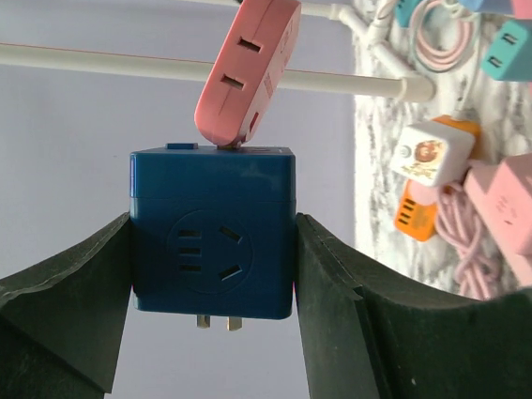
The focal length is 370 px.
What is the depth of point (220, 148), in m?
0.138
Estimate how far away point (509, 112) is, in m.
0.380
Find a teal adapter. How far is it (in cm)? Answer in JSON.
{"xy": [508, 60], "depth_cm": 26.7}
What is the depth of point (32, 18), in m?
0.761
